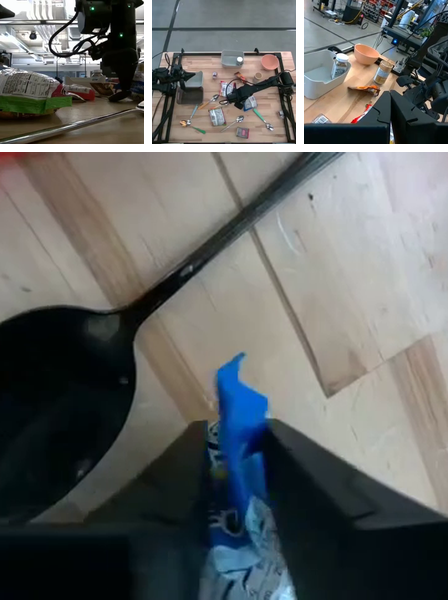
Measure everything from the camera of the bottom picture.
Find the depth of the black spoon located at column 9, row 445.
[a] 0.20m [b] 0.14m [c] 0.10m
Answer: c
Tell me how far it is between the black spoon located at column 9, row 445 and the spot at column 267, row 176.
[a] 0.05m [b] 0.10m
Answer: b
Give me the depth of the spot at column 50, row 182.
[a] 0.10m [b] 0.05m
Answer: a
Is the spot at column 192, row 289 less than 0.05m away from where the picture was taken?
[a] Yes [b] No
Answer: b
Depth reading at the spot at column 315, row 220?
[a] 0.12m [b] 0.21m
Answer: a
